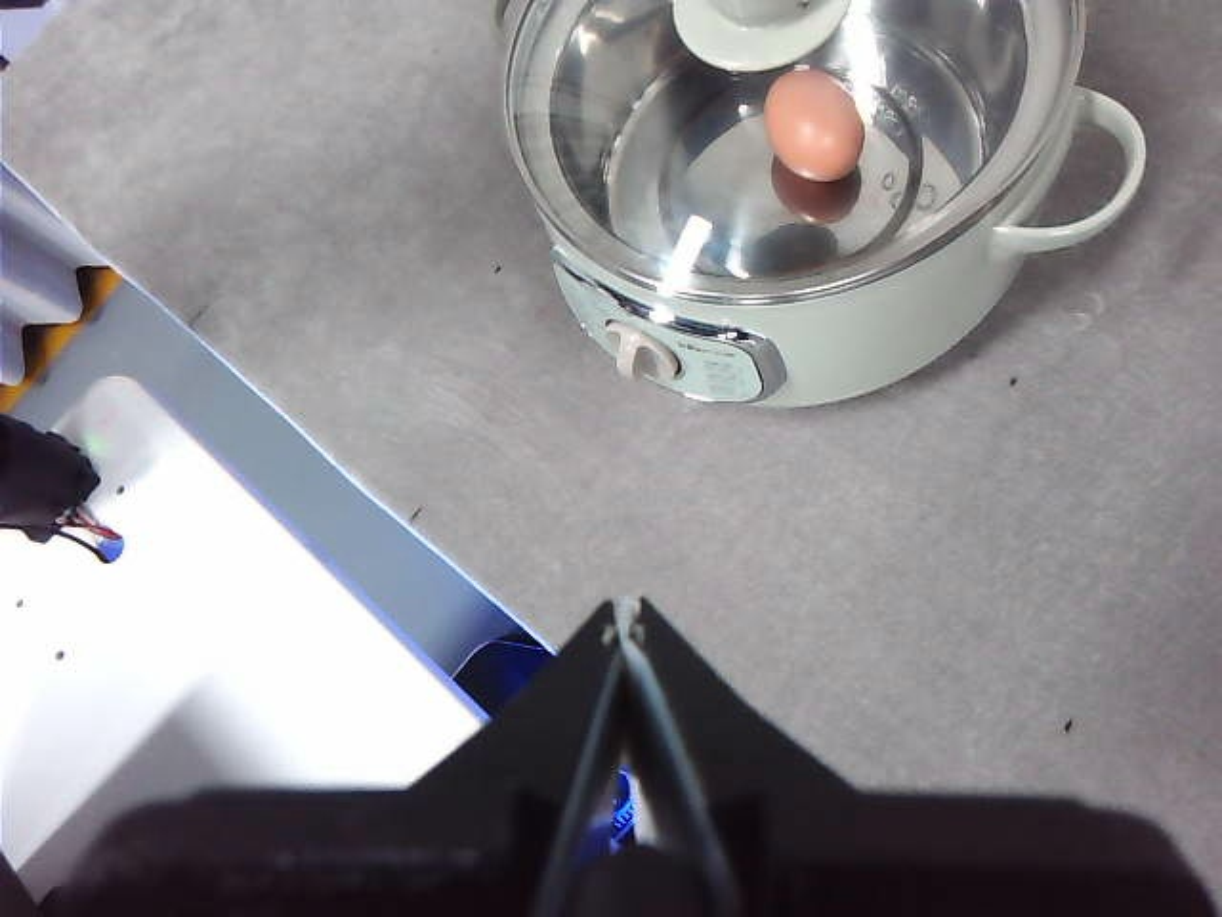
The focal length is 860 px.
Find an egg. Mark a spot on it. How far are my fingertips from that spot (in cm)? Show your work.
Where the fingertips would meet: at (625, 621), depth ≈ 13.4 cm
Egg: at (816, 132), depth ≈ 41.6 cm
Forward = object depth − fingertip depth = 41.6 − 13.4 = 28.2 cm
Right of the fingertips ≈ 9.2 cm
Down from the fingertips ≈ -18.2 cm
Total distance = √(forward² + right² + down²) = √(28.2² + 9.2² + (-18.2)²) = 34.8 cm
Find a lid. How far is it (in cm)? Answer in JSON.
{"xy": [642, 151], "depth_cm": 48.0}
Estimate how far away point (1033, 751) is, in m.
0.387
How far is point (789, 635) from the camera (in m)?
0.427
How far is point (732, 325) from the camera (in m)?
0.354
